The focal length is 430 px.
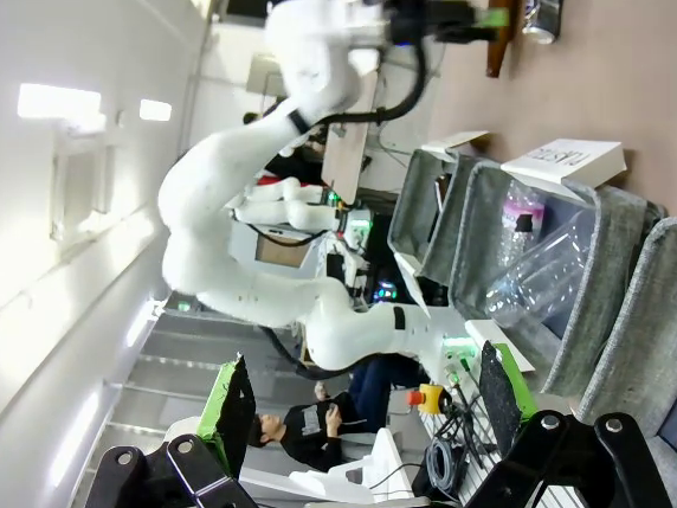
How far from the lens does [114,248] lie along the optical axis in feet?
11.947

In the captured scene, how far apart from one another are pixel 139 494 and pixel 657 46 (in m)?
0.558

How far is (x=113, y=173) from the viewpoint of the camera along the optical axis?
3.241 m

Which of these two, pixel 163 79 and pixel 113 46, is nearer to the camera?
pixel 113 46

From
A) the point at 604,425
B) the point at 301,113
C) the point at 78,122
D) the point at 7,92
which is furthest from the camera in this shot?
the point at 78,122

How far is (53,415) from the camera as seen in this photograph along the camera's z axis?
2.733 metres

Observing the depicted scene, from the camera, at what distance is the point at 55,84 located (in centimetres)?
212.8

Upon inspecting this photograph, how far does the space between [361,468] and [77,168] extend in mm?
2733

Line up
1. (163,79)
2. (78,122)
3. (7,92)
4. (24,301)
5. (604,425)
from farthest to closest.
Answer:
(163,79), (78,122), (24,301), (7,92), (604,425)

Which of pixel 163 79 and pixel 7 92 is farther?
pixel 163 79

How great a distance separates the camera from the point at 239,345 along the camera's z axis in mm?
4582

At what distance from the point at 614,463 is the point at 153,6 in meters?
4.259

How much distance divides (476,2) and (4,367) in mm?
2900

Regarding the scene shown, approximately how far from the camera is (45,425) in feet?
8.476

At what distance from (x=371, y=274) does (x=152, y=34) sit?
123.46 inches

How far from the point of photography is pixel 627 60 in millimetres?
394

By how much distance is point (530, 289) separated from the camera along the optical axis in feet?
1.773

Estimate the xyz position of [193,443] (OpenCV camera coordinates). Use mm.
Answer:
(-36, 46, 95)

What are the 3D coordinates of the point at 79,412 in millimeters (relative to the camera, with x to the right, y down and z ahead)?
(-2325, 1405, 3197)

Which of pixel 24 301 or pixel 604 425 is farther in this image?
pixel 24 301

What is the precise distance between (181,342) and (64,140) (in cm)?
268.8

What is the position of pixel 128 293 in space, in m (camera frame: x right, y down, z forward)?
(-2.239, 0.407, 4.216)

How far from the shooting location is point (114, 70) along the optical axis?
2880 millimetres
